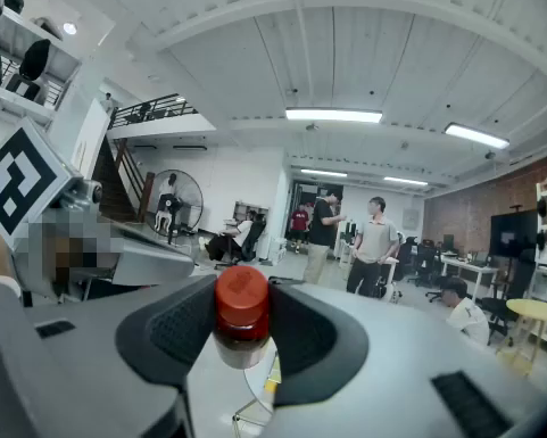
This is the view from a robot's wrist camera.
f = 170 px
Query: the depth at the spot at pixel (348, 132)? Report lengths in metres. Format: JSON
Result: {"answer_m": 2.897}
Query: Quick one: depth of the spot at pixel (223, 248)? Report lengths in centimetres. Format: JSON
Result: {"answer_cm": 289.2}
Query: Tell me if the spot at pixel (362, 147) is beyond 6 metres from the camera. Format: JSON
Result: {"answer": false}
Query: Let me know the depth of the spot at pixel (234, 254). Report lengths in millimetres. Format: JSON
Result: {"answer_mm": 2785}
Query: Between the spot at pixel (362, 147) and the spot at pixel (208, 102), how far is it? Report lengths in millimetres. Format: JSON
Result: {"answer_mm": 3252}
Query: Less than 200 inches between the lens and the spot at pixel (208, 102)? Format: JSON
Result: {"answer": true}
